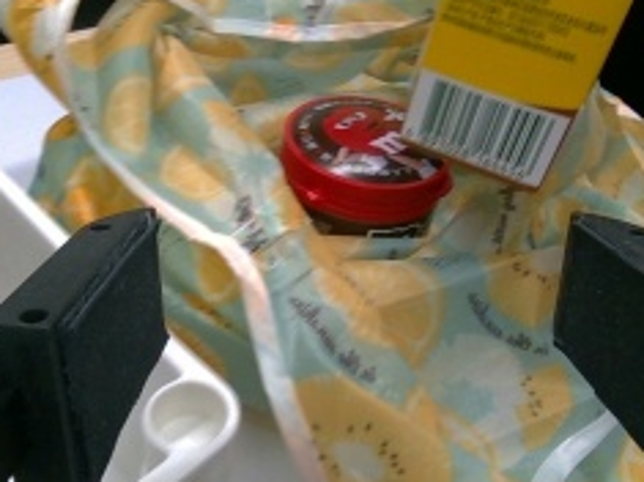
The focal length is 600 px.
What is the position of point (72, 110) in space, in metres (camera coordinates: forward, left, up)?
(0.172, 0.072, 0.038)

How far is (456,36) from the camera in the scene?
0.503 feet

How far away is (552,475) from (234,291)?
0.119 metres

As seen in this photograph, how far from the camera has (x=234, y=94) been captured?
28.7cm

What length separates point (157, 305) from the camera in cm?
9.6

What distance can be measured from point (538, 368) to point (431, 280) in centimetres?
5.0

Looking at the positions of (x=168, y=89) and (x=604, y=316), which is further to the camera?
(x=168, y=89)

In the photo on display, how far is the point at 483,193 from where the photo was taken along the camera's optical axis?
21.1 centimetres

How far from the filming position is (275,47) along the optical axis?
270mm

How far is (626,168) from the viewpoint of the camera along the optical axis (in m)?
0.293

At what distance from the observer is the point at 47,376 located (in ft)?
0.226

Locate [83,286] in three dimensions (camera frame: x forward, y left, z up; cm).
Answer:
(7.7, 3.1, -0.6)

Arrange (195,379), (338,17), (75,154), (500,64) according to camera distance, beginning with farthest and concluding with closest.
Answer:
(338,17)
(75,154)
(500,64)
(195,379)

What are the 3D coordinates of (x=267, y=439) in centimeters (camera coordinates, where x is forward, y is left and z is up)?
(20.5, 1.9, -6.9)

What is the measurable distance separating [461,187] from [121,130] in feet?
0.386

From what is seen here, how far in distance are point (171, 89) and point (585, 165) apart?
192 millimetres

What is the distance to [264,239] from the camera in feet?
0.550

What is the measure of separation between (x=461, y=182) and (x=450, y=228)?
2.1 cm

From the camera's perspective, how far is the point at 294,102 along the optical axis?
0.988 feet

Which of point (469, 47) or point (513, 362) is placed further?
point (513, 362)

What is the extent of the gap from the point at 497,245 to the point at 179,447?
5.18 inches

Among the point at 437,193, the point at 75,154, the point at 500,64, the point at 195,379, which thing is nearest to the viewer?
the point at 195,379

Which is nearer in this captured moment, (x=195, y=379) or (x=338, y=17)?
(x=195, y=379)
